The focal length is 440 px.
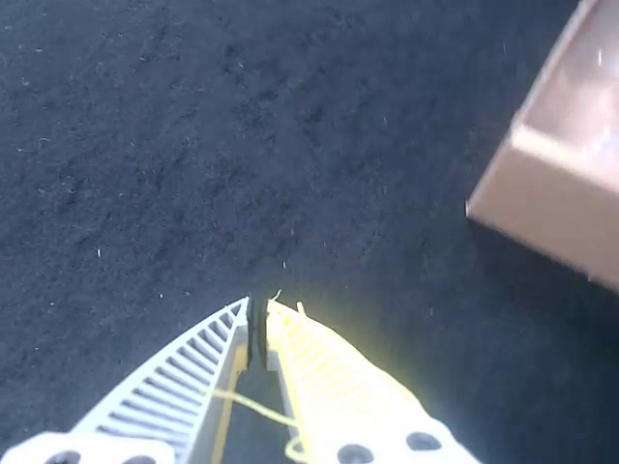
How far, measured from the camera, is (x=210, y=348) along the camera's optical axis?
101 millimetres

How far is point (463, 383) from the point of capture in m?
0.17

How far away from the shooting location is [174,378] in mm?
91

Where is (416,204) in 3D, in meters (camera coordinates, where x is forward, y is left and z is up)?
(0.199, -0.053, 0.010)

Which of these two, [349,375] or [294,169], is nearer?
[349,375]

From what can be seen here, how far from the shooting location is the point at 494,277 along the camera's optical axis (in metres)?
0.18

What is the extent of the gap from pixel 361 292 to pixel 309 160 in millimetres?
69

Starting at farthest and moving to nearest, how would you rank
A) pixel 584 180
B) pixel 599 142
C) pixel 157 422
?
pixel 599 142 > pixel 584 180 > pixel 157 422

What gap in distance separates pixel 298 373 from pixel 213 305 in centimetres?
9.9

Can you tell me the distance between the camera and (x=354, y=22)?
0.24 metres

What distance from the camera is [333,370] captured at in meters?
0.10

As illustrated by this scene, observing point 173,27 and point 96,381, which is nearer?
point 96,381

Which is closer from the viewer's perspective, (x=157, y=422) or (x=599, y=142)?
(x=157, y=422)

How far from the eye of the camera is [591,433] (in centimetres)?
16.0

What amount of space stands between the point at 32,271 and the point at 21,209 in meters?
0.03

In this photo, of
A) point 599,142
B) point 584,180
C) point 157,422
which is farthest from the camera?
point 599,142

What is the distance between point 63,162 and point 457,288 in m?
0.20

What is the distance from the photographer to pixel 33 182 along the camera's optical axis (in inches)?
8.68

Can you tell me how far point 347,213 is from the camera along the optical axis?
200 mm

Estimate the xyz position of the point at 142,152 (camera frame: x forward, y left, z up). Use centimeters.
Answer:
(22.2, 7.8, 3.7)

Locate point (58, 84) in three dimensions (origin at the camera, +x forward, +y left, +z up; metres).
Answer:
(0.243, 0.132, 0.078)

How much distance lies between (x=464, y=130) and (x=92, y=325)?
0.629 feet
